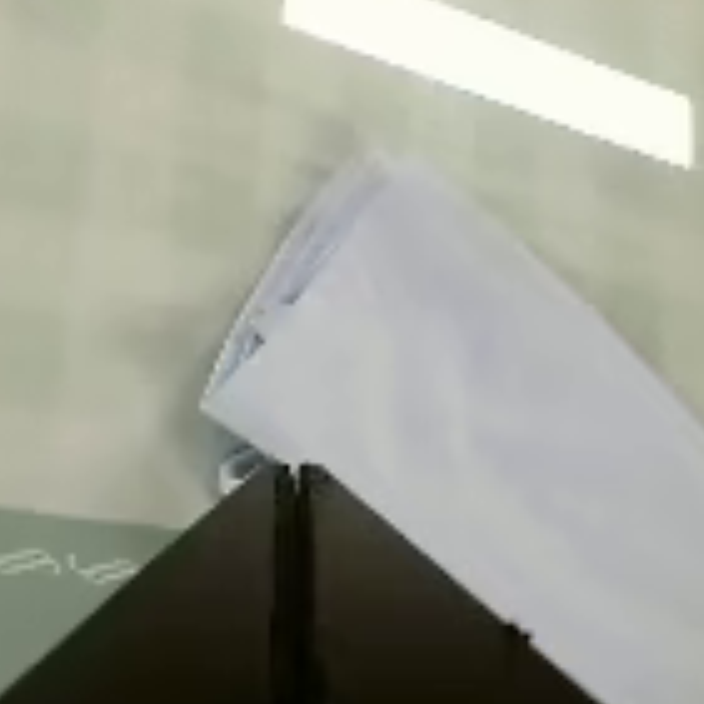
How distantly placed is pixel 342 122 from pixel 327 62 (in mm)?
29

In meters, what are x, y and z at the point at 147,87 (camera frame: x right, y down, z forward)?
(-0.087, -0.113, 0.507)

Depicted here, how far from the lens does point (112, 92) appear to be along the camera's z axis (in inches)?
19.63

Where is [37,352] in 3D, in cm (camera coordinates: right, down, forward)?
(-12.1, 0.0, 45.8)

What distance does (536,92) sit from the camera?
0.616 m

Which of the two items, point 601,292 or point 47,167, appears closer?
point 47,167

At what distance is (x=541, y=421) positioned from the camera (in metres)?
0.549

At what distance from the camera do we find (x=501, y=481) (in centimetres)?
52.9

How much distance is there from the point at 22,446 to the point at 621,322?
0.309 metres

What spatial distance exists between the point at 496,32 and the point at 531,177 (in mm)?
78

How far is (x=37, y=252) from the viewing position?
46.7cm

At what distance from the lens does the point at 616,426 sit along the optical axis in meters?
0.571

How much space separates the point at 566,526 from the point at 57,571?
22.7cm

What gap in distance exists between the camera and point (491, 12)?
61.0cm

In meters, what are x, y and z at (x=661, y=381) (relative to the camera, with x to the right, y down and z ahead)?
(0.152, 0.015, 0.594)

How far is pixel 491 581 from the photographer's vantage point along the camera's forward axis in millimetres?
513

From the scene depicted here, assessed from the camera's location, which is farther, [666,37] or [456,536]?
[666,37]

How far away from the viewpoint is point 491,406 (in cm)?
53.7

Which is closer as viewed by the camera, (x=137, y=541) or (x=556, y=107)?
(x=137, y=541)

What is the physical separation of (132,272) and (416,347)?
12.8cm

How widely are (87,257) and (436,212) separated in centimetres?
16.4
